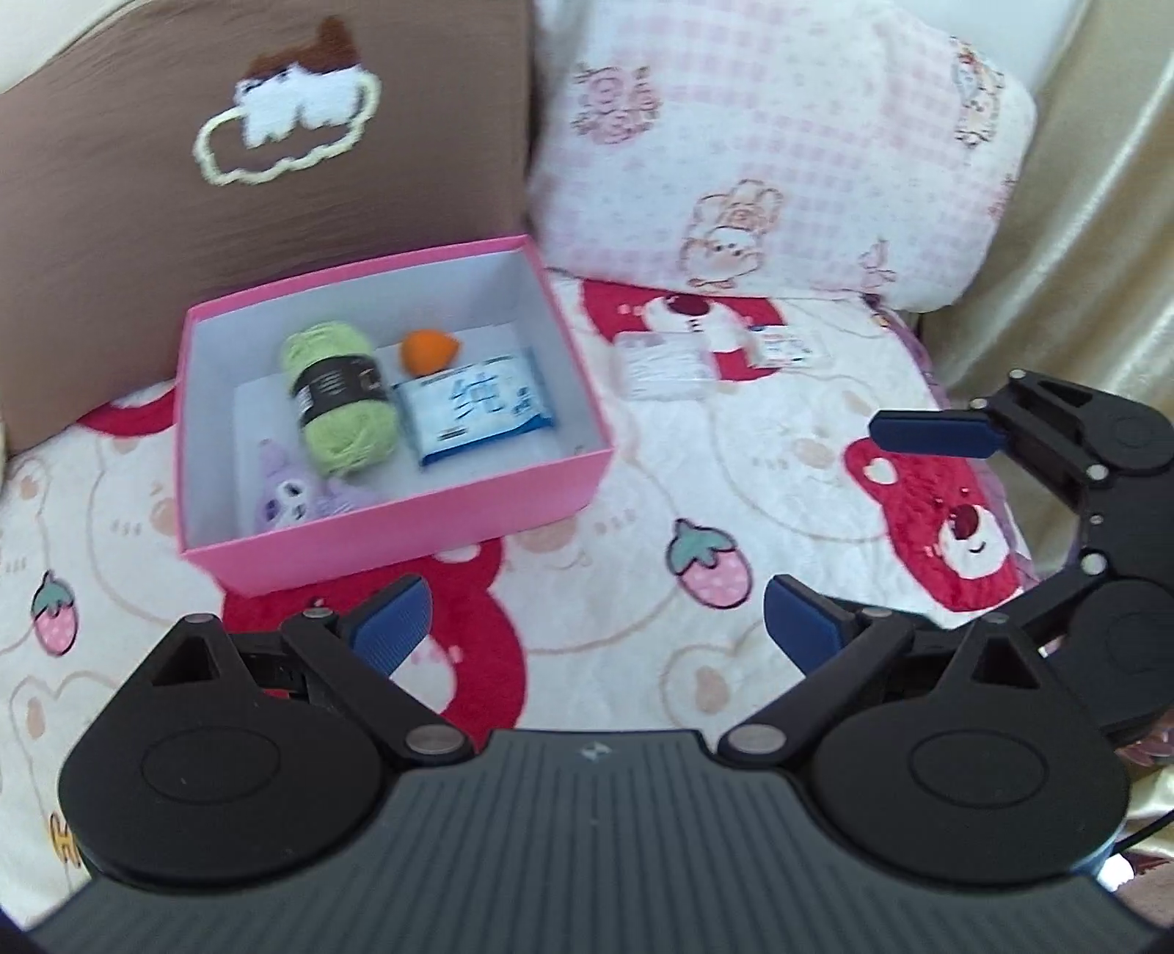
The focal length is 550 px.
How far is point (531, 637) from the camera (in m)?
0.381
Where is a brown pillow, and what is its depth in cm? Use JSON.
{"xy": [197, 150], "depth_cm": 29.5}
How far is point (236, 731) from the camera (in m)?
0.053
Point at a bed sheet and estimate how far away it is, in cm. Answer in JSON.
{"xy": [621, 614], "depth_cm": 40.0}
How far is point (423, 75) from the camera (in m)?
0.325
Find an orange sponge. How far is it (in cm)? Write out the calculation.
Position in the image: (425, 352)
Edge pixels: (429, 329), (429, 374)
Span in pixels = 374 - 329 = 45 px
True span ≈ 3.9 cm
Depth = focal length * true span / span in pixels = 550 * 3.9 / 45 = 47.7 cm
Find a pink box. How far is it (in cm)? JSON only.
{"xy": [486, 293], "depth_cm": 46.3}
